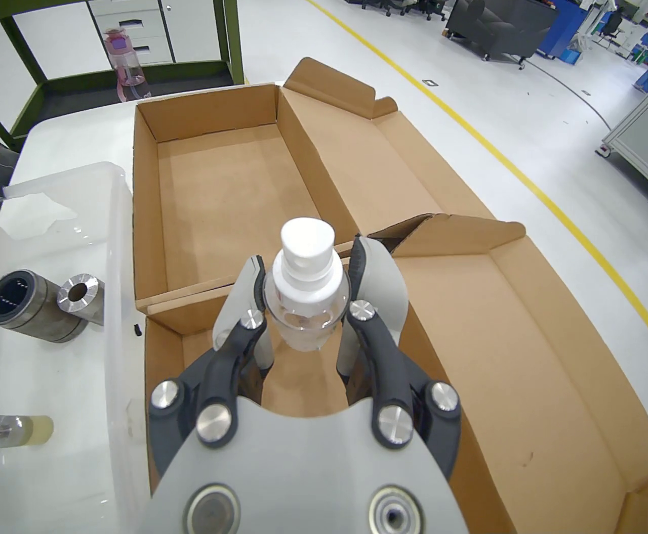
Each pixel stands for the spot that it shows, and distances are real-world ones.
How far is the point at x=53, y=383 away from the point at x=550, y=338? No need to be exact.
Answer:
Somewhere around 22in.
What's the as-the-crow-flies distance from the point at x=131, y=375 to the point at x=207, y=459? No need to be exact.
Answer:
Approximately 6in.
I want to know how far the point at x=538, y=111 is from the camera. No need to be exact.
Answer:
The point at x=538, y=111 sits about 82in away.
What's the camera depth reading for the point at x=131, y=375? No need to be exact.
Answer:
Estimated at 6in.
